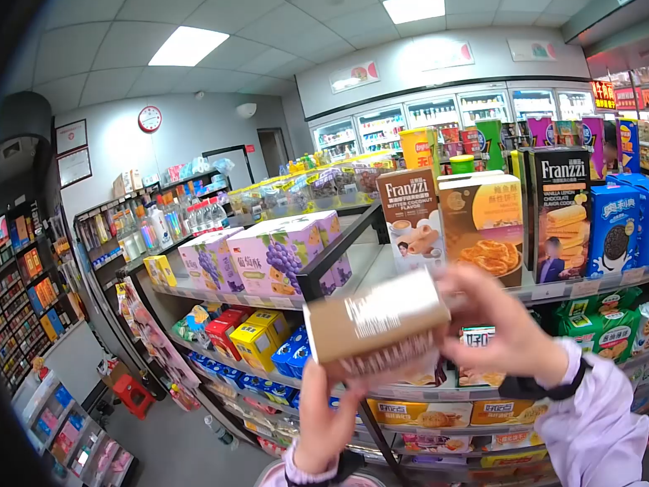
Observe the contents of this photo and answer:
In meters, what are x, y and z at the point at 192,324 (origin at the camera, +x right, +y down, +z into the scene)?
(-0.426, 0.251, 0.705)

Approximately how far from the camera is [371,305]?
15.6cm

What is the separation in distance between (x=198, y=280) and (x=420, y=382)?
22.90 inches

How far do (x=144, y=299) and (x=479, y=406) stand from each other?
1.097 metres

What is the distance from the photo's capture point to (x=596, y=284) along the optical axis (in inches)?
8.26

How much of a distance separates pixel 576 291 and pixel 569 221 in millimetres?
115

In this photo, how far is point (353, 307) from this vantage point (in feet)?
0.523

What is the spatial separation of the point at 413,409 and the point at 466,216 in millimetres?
408

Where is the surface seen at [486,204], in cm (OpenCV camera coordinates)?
(20.0, -4.9, 27.2)

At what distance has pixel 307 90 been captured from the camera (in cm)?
322.0

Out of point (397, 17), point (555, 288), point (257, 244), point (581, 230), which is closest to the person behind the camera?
point (581, 230)

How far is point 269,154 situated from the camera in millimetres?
3938

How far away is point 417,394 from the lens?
1.239 feet

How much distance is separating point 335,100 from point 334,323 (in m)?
3.501

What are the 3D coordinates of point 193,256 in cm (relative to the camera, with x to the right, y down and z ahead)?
(-33.5, 3.4, 59.4)

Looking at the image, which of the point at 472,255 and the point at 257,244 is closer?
the point at 472,255

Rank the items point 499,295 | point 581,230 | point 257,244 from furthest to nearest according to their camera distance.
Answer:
point 257,244
point 581,230
point 499,295

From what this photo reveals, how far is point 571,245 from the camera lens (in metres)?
0.222

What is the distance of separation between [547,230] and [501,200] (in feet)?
0.274

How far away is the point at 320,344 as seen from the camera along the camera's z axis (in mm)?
154

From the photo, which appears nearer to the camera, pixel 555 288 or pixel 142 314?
pixel 555 288

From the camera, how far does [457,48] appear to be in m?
2.076
